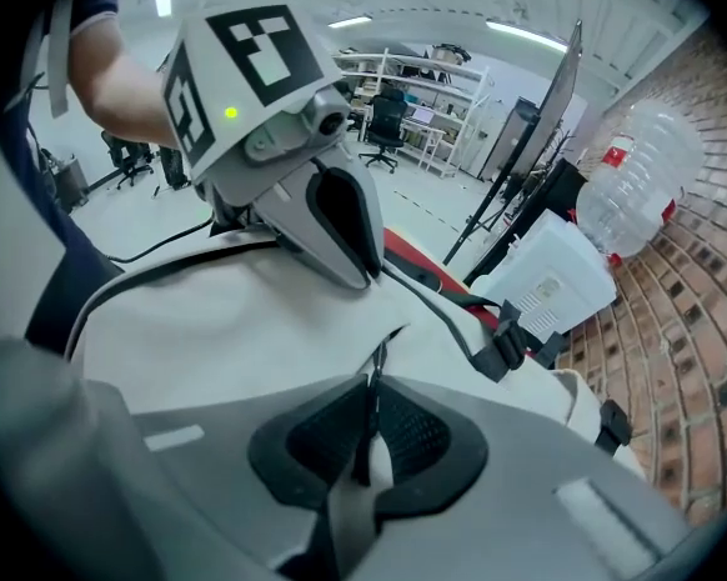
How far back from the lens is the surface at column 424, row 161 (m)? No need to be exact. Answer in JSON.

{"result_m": 2.87}

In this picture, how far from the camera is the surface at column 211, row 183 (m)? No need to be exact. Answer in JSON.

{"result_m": 0.07}

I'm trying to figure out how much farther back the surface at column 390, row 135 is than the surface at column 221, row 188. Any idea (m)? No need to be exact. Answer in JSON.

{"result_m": 2.31}

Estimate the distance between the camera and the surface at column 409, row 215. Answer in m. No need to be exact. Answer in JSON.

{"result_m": 2.04}

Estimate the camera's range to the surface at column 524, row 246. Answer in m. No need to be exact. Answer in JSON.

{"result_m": 0.46}

